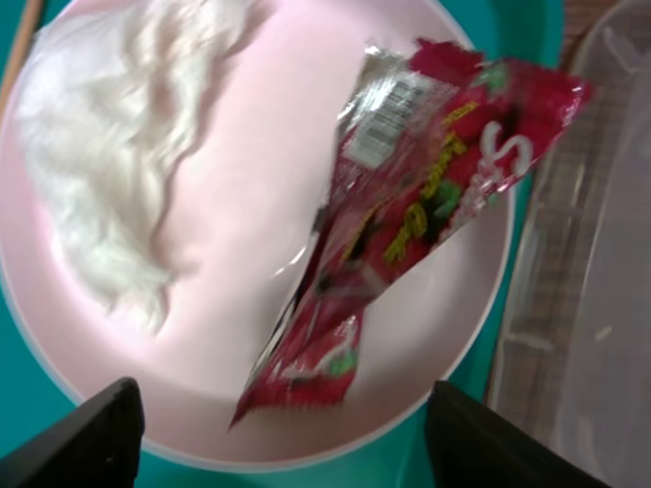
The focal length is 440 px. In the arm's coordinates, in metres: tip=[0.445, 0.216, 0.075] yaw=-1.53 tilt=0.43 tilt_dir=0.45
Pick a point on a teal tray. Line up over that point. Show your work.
Teal tray: pixel (2, 401)
Where the gripper would land: (311, 341)
Error right in the image ≈ -0.145 m
Error up in the image ≈ -0.042 m
Image right, in the arm's axes = (cos(yaw), sin(yaw)) = (cos(-1.53), sin(-1.53)) = (0.041, -0.999)
Image up, in the arm's axes = (-sin(yaw), cos(yaw)) = (0.999, 0.041)
Move = error right × image right + error up × image up = -0.145 × (0.041, -0.999) + (-0.042) × (0.999, 0.041) = (-0.048, 0.143) m
Goal = tip + move = (0.445, 0.216) + (-0.048, 0.143) = (0.397, 0.359) m
Distance to move = √((-0.048)² + 0.143²) = 0.151 m
Lined up before moving (within 0.02 m)? 0.151 ≥ 0.02, so no
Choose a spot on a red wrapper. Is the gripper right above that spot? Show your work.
Red wrapper: pixel (468, 119)
Where the gripper would land: (311, 341)
Error right in the image ≈ 0.043 m
Error up in the image ≈ 0.066 m
Image right, in the arm's axes = (cos(yaw), sin(yaw)) = (cos(-1.53), sin(-1.53)) = (0.041, -0.999)
Image up, in the arm's axes = (-sin(yaw), cos(yaw)) = (0.999, 0.041)
Move = error right × image right + error up × image up = 0.043 × (0.041, -0.999) + 0.066 × (0.999, 0.041) = (0.068, -0.040) m
Goal = tip + move = (0.445, 0.216) + (0.068, -0.040) = (0.513, 0.176) m
Distance to move = √(0.068² + (-0.040)²) = 0.079 m
Lined up (within 0.02 m)? 0.079 ≥ 0.02, so no
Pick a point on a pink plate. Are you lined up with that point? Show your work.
Pink plate: pixel (251, 180)
Where the gripper would land: (311, 341)
Error right in the image ≈ -0.025 m
Error up in the image ≈ 0.055 m
Image right, in the arm's axes = (cos(yaw), sin(yaw)) = (cos(-1.53), sin(-1.53)) = (0.041, -0.999)
Image up, in the arm's axes = (-sin(yaw), cos(yaw)) = (0.999, 0.041)
Move = error right × image right + error up × image up = -0.025 × (0.041, -0.999) + 0.055 × (0.999, 0.041) = (0.054, 0.027) m
Goal = tip + move = (0.445, 0.216) + (0.054, 0.027) = (0.499, 0.243) m
Distance to move = √(0.054² + 0.027²) = 0.060 m
Lined up (within 0.02 m)? 0.060 ≥ 0.02, so no
